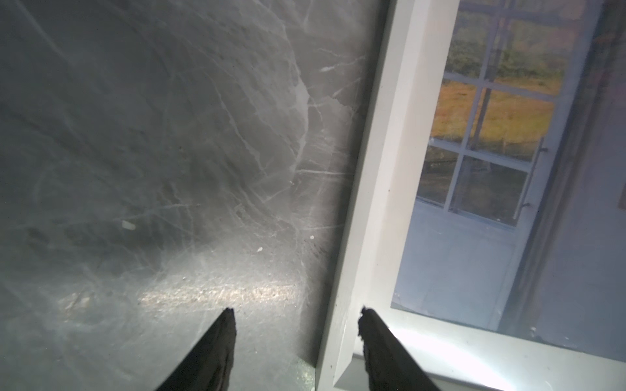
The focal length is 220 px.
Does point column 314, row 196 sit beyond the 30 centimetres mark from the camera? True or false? false
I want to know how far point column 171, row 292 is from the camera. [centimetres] That's 11.9 centimetres.
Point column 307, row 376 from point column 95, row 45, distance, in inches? ~9.3 inches
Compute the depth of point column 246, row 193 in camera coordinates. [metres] I'd say 0.129 metres.
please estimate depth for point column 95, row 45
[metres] 0.088 metres from the camera.
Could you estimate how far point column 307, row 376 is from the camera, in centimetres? The depth is 18.1 centimetres.
